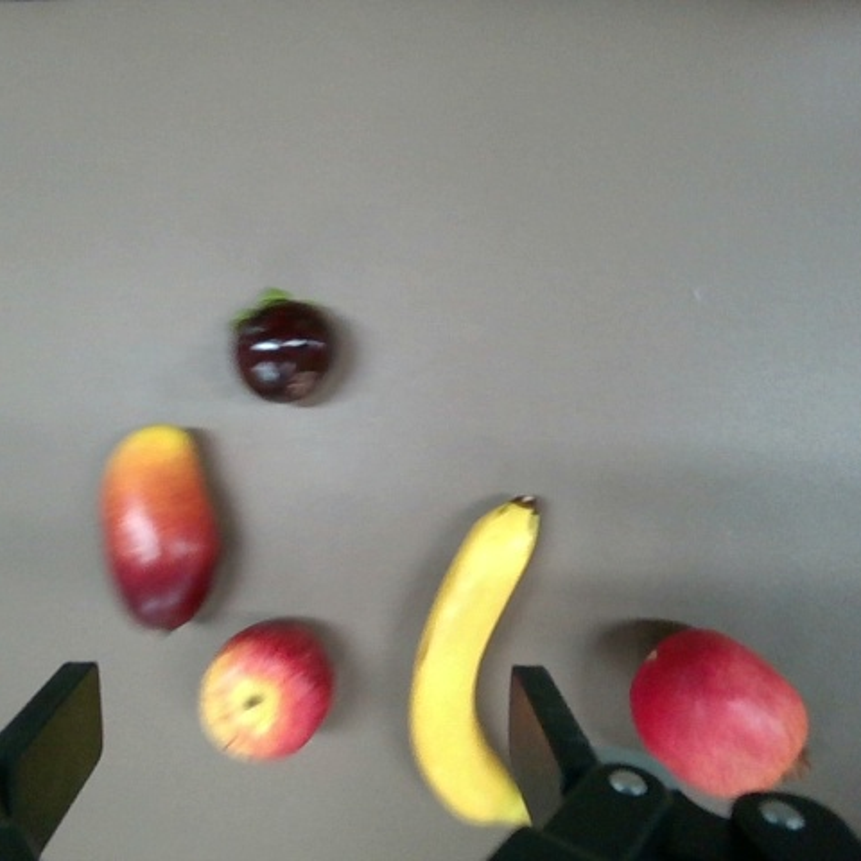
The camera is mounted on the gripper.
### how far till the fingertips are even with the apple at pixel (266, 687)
20.0 centimetres

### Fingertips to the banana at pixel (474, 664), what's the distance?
23.7 centimetres

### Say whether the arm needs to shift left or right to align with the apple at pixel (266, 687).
left

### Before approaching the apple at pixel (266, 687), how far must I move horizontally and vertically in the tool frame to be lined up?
3.4 centimetres to the left, 8.9 centimetres down

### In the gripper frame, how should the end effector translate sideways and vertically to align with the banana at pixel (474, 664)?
7.9 centimetres to the right, 8.0 centimetres down

